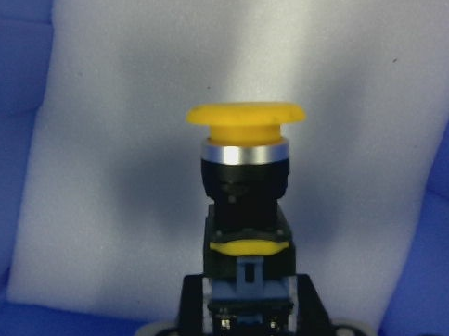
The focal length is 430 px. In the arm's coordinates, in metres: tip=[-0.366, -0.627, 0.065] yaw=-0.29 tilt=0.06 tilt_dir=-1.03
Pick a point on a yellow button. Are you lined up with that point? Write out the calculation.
Yellow button: pixel (246, 124)
Where the gripper would land: (246, 300)
Error right in the image ≈ -0.002 m
Error up in the image ≈ 0.068 m
Image right, in the arm's axes = (cos(yaw), sin(yaw)) = (cos(-0.29), sin(-0.29)) = (0.958, -0.286)
Image up, in the arm's axes = (-sin(yaw), cos(yaw)) = (0.286, 0.958)
Move = error right × image right + error up × image up = -0.002 × (0.958, -0.286) + 0.068 × (0.286, 0.958) = (0.018, 0.066) m
New position = tip + move = (-0.366, -0.627) + (0.018, 0.066) = (-0.348, -0.561) m
Distance to move = √(0.018² + 0.066²) = 0.068 m
Lined up (within 0.02 m)? 0.068 ≥ 0.02, so no
